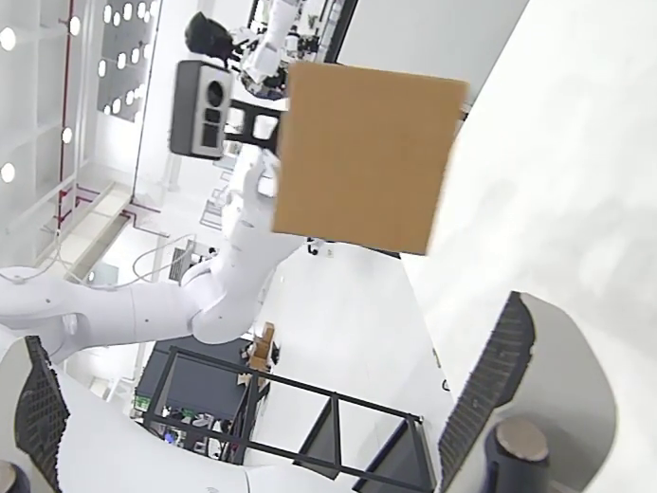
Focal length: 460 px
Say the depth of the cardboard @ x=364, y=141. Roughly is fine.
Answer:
217 mm.
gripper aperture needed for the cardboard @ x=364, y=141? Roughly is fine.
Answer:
81 mm.
